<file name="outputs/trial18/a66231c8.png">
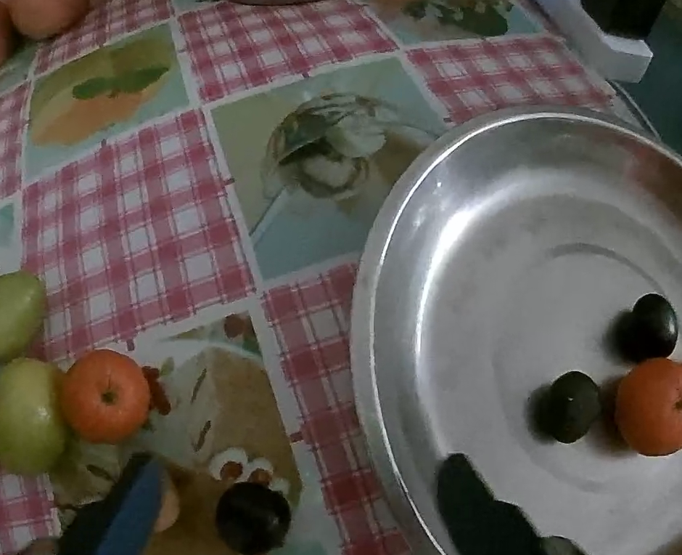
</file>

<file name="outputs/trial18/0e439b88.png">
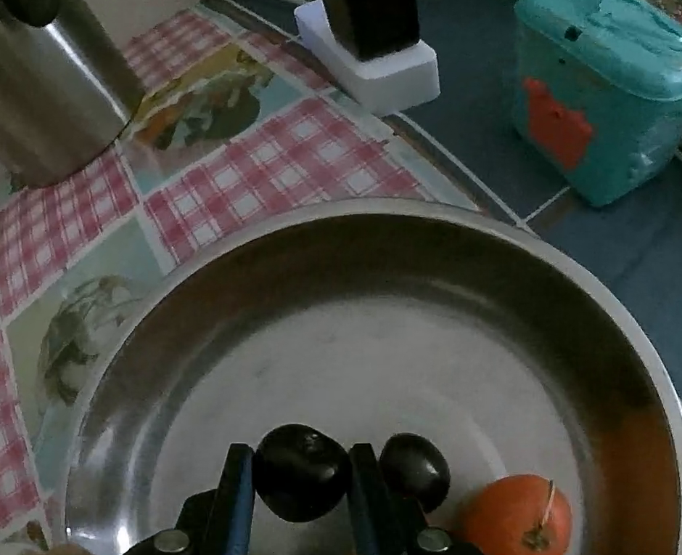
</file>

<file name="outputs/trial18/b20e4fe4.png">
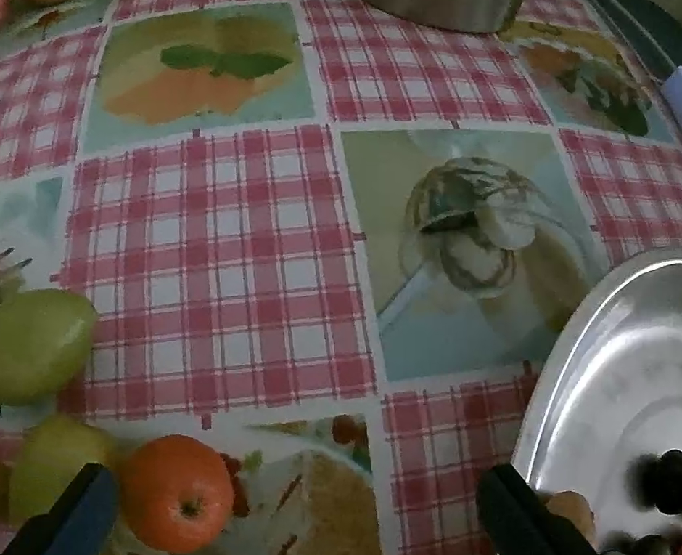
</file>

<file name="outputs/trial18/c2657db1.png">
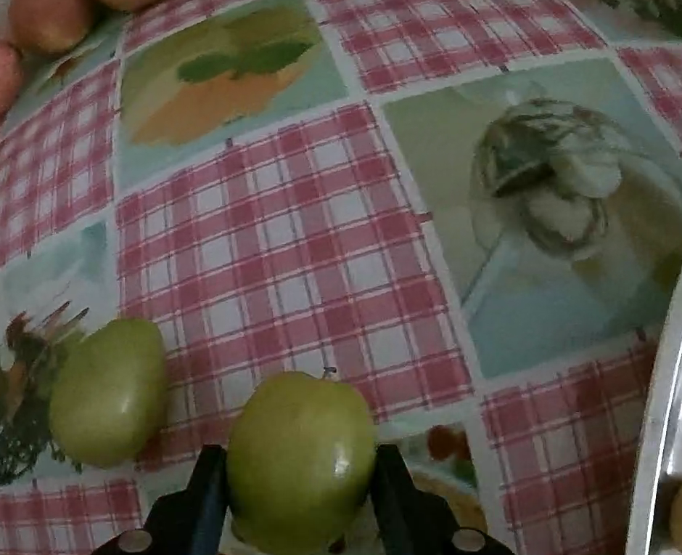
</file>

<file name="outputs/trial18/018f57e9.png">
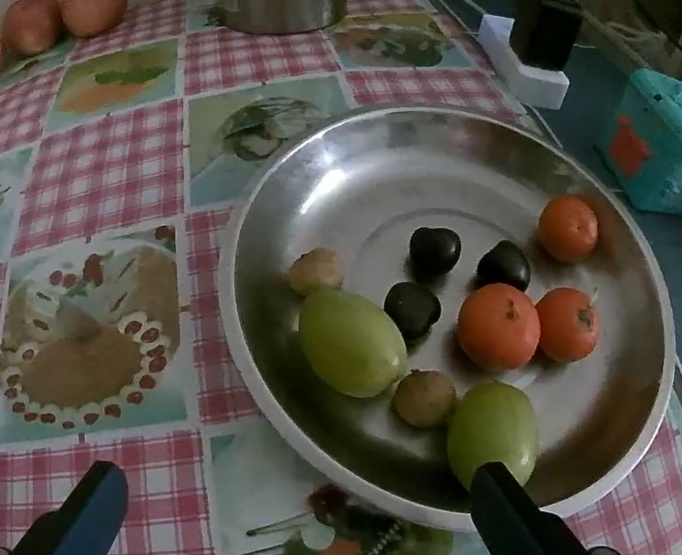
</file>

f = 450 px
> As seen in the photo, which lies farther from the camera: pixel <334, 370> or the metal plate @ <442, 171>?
The metal plate @ <442, 171>.
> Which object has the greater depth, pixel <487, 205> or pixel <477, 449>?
Pixel <487, 205>.
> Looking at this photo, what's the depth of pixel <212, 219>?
24.7 cm.
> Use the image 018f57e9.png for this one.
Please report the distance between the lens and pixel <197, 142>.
28.4 cm.
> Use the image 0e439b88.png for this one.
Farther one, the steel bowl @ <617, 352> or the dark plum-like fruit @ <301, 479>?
The steel bowl.
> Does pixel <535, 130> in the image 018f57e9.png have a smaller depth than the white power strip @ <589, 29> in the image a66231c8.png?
No.
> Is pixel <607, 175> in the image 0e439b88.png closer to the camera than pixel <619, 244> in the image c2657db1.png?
No.
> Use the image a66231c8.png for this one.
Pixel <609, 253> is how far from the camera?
19.6 cm.
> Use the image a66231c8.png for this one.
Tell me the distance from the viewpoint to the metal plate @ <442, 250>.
18.9 cm.
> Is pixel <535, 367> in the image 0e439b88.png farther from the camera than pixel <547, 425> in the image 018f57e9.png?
No.
